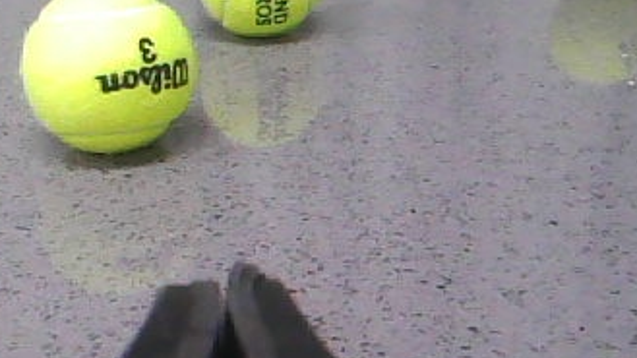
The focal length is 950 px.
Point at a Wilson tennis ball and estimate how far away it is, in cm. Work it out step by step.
Pixel: (109, 60)
Opposite edges: (20, 66), (194, 66)
Span in the image = 194 - 20 = 174 px
Physical span ≈ 6.7 cm
Depth = focal length × physical span / span in the image = 950 × 6.7 / 174 = 36.6 cm
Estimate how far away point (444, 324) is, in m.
0.266
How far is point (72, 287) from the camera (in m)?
0.292
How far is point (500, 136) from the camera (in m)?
0.384
